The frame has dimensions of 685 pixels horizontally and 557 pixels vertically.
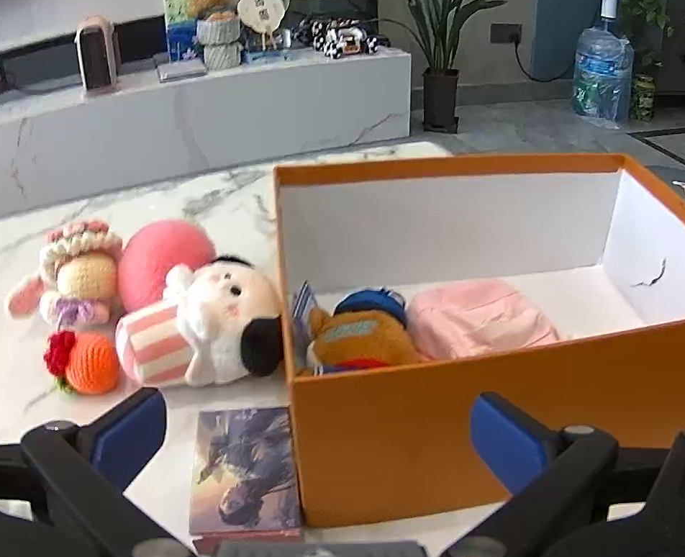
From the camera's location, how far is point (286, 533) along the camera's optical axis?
0.24m

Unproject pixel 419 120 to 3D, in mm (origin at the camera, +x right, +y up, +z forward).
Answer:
(291, 586, 1945)

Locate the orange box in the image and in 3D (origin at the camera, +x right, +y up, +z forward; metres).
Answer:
(547, 396), at (0.092, -0.053, 0.227)

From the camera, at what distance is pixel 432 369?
8.13 inches

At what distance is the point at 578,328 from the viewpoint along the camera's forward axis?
388mm

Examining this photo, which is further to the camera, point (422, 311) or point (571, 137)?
point (571, 137)

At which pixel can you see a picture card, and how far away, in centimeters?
(245, 468), 27.1 centimeters

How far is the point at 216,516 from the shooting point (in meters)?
0.25

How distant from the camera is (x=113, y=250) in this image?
384 mm

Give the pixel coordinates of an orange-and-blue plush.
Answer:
[360, 335]

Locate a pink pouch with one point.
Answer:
(482,321)

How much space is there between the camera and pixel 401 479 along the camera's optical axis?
247mm

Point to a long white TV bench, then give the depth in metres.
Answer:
[129, 130], 1.452 metres

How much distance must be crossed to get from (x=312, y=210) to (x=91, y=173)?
1333 millimetres

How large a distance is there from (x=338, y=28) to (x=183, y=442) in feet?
5.36

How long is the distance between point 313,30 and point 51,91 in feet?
2.96

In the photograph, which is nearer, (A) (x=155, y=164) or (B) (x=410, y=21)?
(A) (x=155, y=164)

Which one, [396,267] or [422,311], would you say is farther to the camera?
[396,267]

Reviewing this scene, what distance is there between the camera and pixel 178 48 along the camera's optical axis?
5.225ft

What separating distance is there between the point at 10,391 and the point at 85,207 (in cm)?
29.7

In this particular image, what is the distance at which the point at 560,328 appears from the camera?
390 mm

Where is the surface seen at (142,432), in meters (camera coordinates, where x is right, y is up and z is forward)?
(-0.044, -0.034, 0.111)
